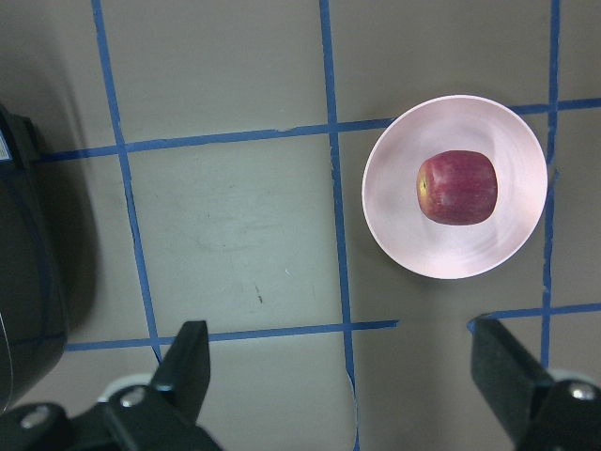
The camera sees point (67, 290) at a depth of 20.7 in.
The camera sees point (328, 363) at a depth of 21.3 in.
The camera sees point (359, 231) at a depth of 19.9 in.
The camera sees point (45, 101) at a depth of 18.9 in.
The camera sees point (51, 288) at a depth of 18.1 in.
